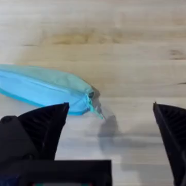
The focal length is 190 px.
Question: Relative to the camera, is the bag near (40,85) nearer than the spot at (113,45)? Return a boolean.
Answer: True

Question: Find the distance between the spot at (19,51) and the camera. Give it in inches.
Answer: 19.6 inches.

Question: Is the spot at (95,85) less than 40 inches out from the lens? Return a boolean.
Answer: True

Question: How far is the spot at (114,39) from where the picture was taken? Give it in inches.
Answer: 18.4 inches.

